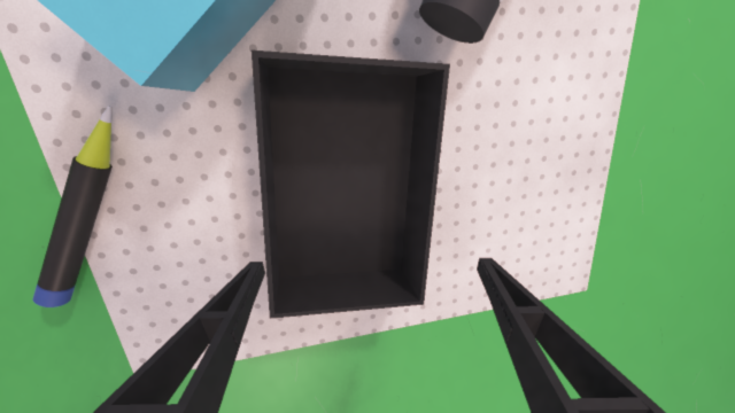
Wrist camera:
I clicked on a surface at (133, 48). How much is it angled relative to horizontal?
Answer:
0 deg.
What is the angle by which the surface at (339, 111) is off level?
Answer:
0 deg.
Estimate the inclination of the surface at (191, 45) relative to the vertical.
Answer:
0 deg.
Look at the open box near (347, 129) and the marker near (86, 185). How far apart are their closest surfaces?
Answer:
2.5 in.
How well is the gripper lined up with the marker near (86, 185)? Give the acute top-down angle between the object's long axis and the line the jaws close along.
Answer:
62 deg.
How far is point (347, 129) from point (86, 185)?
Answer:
4.7 in.
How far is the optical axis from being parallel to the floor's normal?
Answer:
21 deg.
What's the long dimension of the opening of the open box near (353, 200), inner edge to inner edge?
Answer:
4.4 in.
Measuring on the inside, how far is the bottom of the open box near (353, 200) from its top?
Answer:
1.3 in.
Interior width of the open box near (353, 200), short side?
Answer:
2.9 in.
